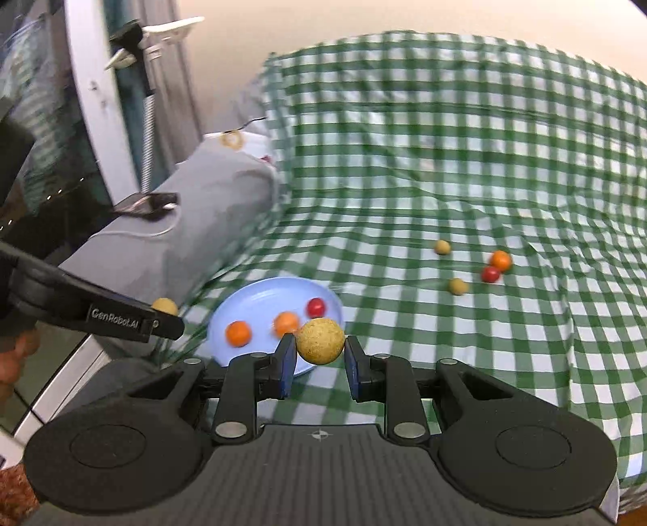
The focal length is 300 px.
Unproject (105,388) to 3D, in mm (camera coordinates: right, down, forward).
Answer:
(-278, 151, 294)

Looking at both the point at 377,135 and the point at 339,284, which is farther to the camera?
the point at 377,135

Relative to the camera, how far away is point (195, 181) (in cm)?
56.1

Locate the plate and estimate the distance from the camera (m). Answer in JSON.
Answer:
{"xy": [247, 302], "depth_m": 0.482}

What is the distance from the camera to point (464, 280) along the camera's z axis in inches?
18.75

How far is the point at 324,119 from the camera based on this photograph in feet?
2.31

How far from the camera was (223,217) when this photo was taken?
0.57 meters

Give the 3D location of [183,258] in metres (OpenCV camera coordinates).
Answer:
(-0.235, -0.020, 0.477)

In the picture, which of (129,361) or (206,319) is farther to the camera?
(206,319)

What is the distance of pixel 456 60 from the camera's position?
534mm

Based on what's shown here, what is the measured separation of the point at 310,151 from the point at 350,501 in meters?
0.78

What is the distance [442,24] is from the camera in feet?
1.88

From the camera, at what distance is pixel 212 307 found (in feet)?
1.57

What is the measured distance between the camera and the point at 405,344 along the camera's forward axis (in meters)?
0.39

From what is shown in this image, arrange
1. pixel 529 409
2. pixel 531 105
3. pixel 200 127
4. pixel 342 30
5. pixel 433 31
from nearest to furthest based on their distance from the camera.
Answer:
pixel 529 409, pixel 531 105, pixel 433 31, pixel 342 30, pixel 200 127

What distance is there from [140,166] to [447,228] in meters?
1.03

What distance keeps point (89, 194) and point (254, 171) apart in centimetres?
131.2

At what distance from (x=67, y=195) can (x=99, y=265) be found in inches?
51.88
